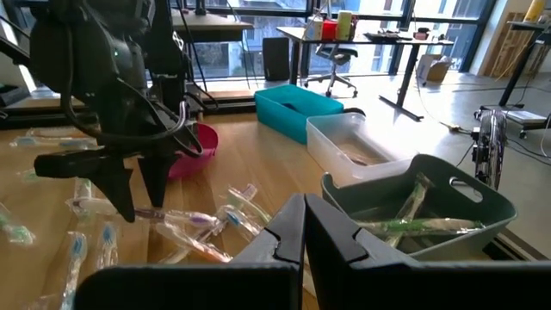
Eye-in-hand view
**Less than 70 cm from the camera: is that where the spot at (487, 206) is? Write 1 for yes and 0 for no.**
1

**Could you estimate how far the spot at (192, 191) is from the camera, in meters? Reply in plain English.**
The spot at (192, 191) has a depth from the camera of 0.427 m.

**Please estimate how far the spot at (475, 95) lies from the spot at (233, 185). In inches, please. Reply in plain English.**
Measured in 3D, the distance from the spot at (475, 95) to the spot at (233, 185) is 177.0 in.

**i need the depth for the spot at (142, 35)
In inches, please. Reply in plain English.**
The depth of the spot at (142, 35) is 11.7 in.

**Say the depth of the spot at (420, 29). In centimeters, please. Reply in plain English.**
Along the camera's viewing axis, the spot at (420, 29) is 277.5 cm out.

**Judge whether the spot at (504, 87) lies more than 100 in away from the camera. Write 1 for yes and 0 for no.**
1

